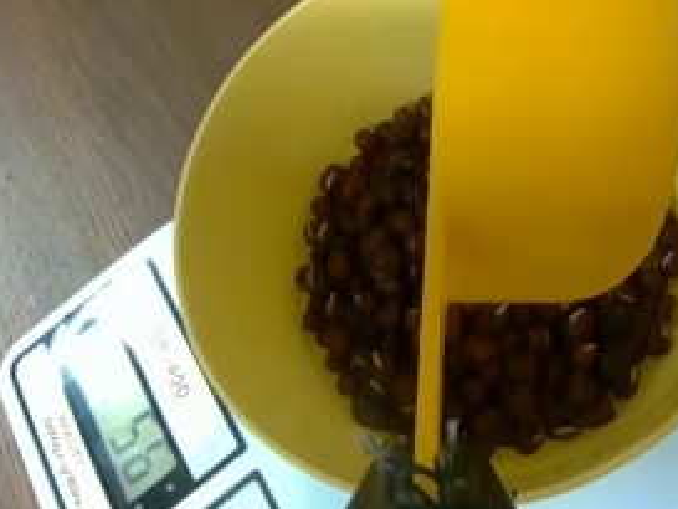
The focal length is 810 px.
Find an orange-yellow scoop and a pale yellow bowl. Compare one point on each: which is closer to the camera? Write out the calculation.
Orange-yellow scoop: at (562, 78), depth ≈ 10.2 cm
Pale yellow bowl: at (336, 63), depth ≈ 19.3 cm
Depths: 10.2 < 19.3
Closer: orange-yellow scoop
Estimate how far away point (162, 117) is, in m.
0.287
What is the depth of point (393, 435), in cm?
17.2
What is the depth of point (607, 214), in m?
0.106
